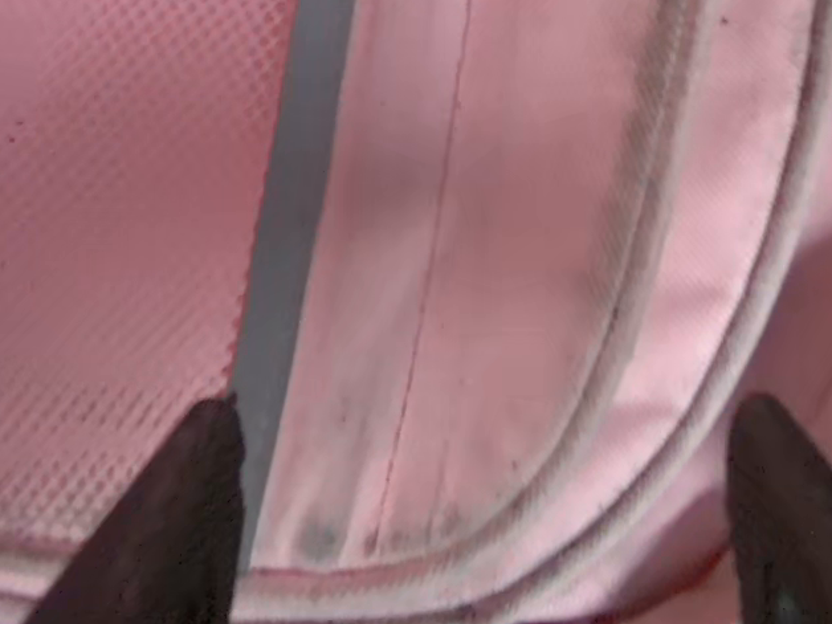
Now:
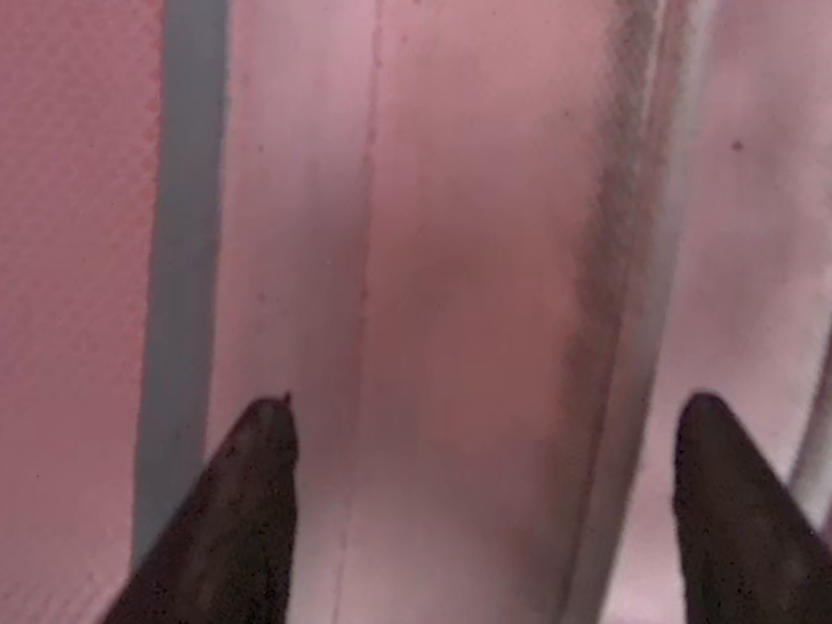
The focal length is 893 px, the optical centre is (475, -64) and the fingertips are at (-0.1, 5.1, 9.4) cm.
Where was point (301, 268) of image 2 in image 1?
[412, 80]
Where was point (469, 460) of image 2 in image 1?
[536, 226]
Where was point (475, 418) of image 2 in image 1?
[541, 194]
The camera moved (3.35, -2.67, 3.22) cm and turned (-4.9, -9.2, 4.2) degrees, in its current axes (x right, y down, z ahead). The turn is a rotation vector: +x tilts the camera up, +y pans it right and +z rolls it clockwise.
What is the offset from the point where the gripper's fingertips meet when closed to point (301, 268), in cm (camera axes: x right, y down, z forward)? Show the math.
In image 1: (412, 80)
Lens distortion: small
With the camera's turn undone = (412, 80) rotated by (4.9, 9.2, -4.2) degrees = (563, 2)
Disparity in y = 2 - 268 = -266 px
Pixels from centre = 2 - (-64) = 66 px
Depth = (focal length * move down - pixels from centre * move ahead) / disparity = (893 * (-2.67) - 66 * 3.22) / (-266) = (-2384.31 - 212.52) / (-266) = -2596.83 / (-266) = 9.8 cm
Right of the camera ~ -1.9 cm
Down from the camera ~ 3.4 cm
From the fingertips = (right, down, depth) - fingertips = (-1.9, 3.4, 9.8) - (-0.1, 5.1, 9.4) = (-1.8, -1.7, 0.4) cm
Between the fingers? maybe
